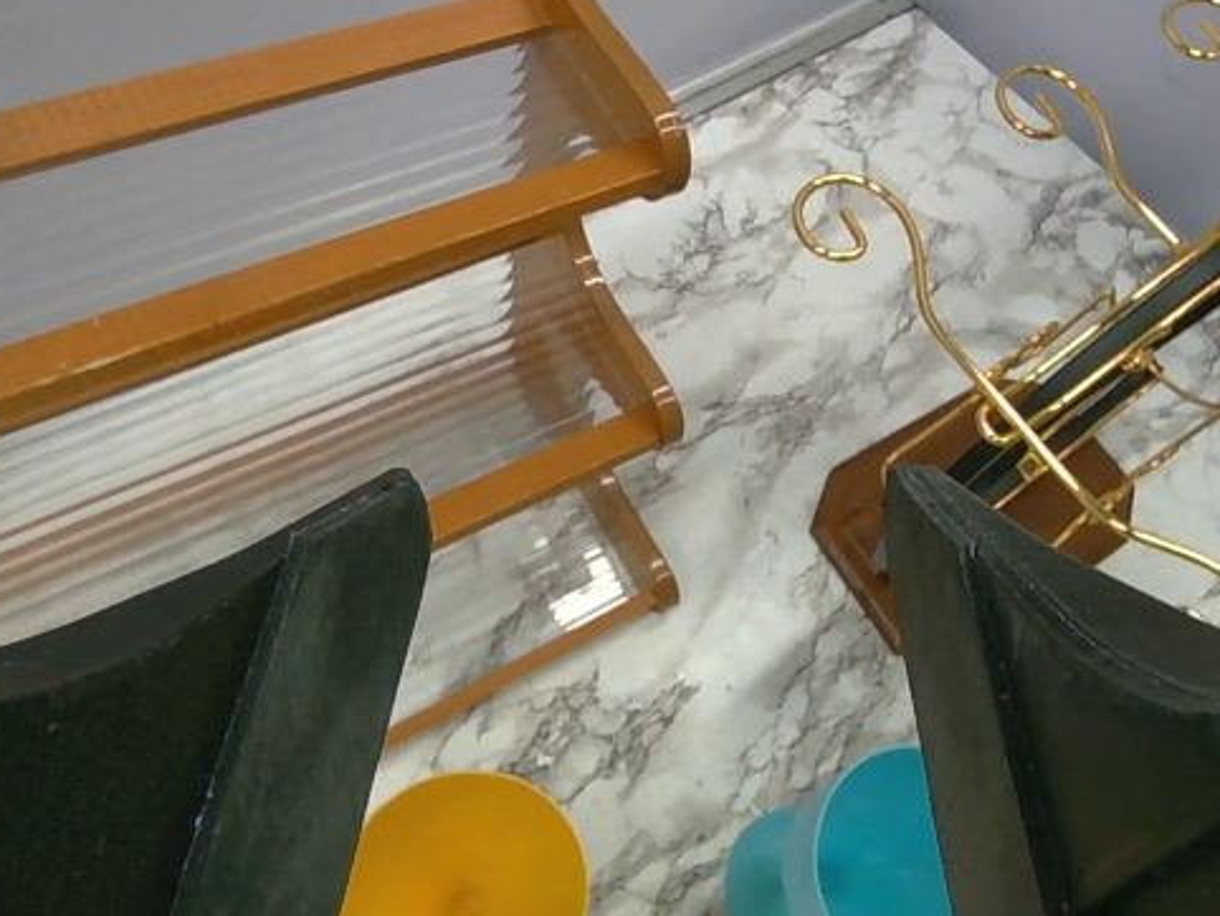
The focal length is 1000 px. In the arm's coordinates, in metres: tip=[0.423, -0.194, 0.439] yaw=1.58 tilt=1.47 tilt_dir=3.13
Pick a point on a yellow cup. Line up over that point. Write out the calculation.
Yellow cup: at (472, 859)
Going straight down, the gripper lands at: (552, 803)
Gap right in the picture: about -0.028 m
Gap up in the picture: about -0.011 m
Picture right, in the arm's axes = (cos(yaw), sin(yaw)) = (cos(1.58), sin(1.58)) = (-0.009, 1.000)
Picture up, in the arm's axes = (-sin(yaw), cos(yaw)) = (-1.000, -0.009)
Move = gap right * picture right + gap up * picture up = -0.028 * (-0.009, 1.000) + (-0.011) * (-1.000, -0.009) = (0.011, -0.028) m
New position = tip + move = (0.423, -0.194) + (0.011, -0.028) = (0.434, -0.222) m
Length of the move = sqrt(0.011^2 + (-0.028)^2) = 0.030 m
Lined up before moving (within 0.02 m)? 0.030 >= 0.02, so no
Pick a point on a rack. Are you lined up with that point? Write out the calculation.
Rack: at (375, 294)
Going straight down, the gripper lands at: (552, 803)
Gap right in the picture: about -0.073 m
Gap up in the picture: about 0.128 m
Picture right, in the arm's axes = (cos(yaw), sin(yaw)) = (cos(1.58), sin(1.58)) = (-0.009, 1.000)
Picture up, in the arm's axes = (-sin(yaw), cos(yaw)) = (-1.000, -0.009)
Move = gap right * picture right + gap up * picture up = -0.073 * (-0.009, 1.000) + 0.128 * (-1.000, -0.009) = (-0.127, -0.074) m
New position = tip + move = (0.423, -0.194) + (-0.127, -0.074) = (0.296, -0.268) m
Length of the move = sqrt((-0.127)^2 + (-0.074)^2) = 0.147 m
Lined up (within 0.02 m)? 0.147 >= 0.02, so no
